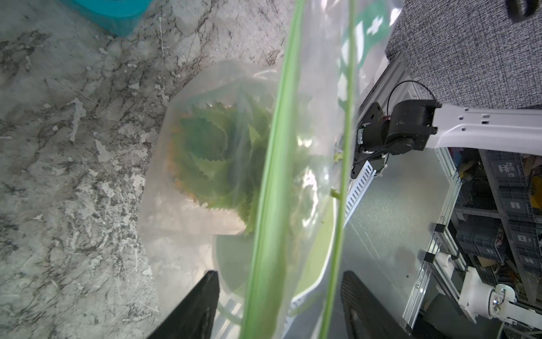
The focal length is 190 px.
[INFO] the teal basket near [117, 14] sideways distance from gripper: Left 13.5 centimetres
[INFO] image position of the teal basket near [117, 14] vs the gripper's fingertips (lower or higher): Higher
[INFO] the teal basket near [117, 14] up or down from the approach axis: Up
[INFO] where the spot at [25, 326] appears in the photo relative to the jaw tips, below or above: Below
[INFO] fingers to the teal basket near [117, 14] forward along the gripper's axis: 13.8 centimetres
